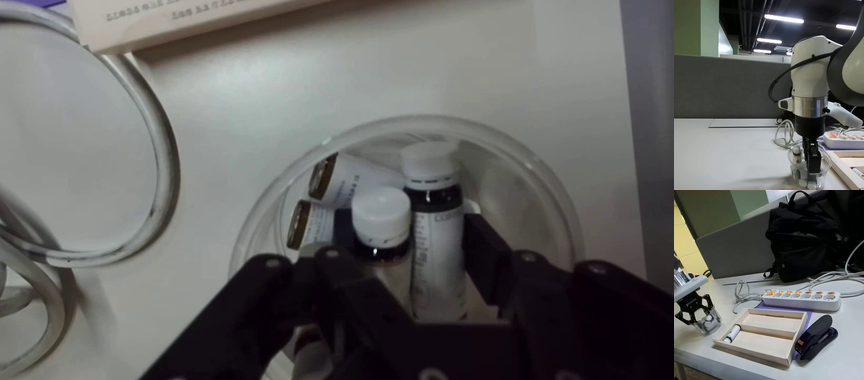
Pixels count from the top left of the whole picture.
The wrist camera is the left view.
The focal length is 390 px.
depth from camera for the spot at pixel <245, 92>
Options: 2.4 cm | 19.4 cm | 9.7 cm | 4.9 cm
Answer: 19.4 cm
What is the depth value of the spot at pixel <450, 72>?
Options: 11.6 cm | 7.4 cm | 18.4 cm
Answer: 18.4 cm
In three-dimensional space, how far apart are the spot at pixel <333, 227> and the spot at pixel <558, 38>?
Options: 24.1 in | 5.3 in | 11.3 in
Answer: 5.3 in
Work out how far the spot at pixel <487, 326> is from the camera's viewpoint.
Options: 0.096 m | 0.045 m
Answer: 0.096 m
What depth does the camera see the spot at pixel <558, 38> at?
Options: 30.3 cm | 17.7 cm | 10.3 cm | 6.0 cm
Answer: 17.7 cm
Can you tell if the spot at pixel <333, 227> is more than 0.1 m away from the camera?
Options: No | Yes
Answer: Yes
